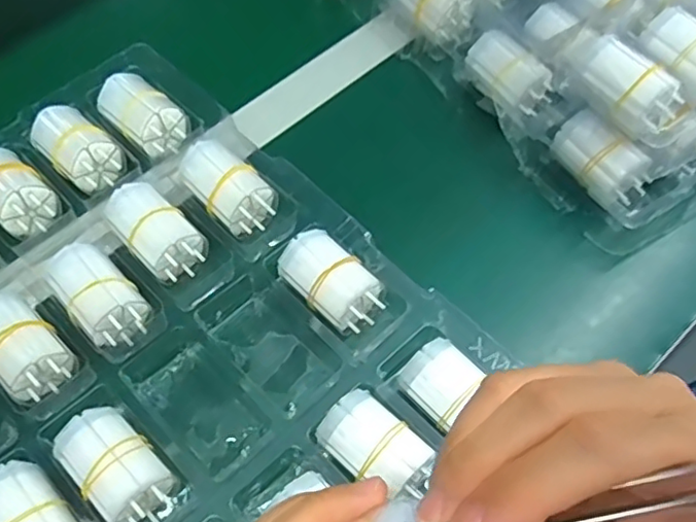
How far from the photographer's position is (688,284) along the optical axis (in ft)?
1.261

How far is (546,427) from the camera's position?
6.06 inches

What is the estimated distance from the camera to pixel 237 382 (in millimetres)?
348

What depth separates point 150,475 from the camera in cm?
28.5

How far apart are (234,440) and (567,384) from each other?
0.214 metres

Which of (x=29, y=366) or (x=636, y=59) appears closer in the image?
(x=29, y=366)

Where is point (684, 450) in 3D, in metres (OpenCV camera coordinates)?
(0.087, 0.049, 0.150)

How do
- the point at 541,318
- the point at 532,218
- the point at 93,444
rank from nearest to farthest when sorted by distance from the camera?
the point at 93,444 < the point at 541,318 < the point at 532,218

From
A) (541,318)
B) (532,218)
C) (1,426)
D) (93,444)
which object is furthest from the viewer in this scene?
(532,218)

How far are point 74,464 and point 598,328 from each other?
1.010 feet

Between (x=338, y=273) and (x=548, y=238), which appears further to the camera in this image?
(x=548, y=238)

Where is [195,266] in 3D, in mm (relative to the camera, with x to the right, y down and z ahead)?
(-95, 6, 378)

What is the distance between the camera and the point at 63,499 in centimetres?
29.0

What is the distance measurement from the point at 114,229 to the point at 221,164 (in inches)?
3.05

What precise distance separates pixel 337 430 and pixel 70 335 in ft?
0.540

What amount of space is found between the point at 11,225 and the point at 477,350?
0.295 meters

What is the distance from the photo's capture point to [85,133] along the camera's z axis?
0.404 m

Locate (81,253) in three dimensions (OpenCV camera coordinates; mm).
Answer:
(-155, -2, 355)

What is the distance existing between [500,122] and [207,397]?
267 millimetres

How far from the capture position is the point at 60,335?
0.340 metres

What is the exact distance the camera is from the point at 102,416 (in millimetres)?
304

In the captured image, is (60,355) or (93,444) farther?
(60,355)

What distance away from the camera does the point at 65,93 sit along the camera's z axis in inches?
17.43
